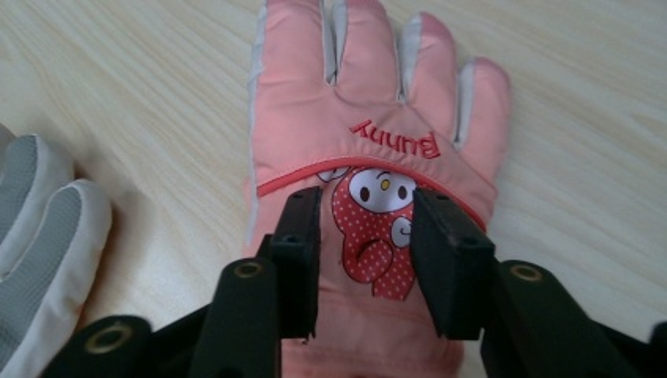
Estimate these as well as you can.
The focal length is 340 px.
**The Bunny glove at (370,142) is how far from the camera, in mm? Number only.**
113

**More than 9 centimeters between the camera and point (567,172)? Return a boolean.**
true

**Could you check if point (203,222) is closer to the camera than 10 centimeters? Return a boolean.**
false

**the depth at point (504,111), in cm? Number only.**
14.0

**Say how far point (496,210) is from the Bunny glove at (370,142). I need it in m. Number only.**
0.077

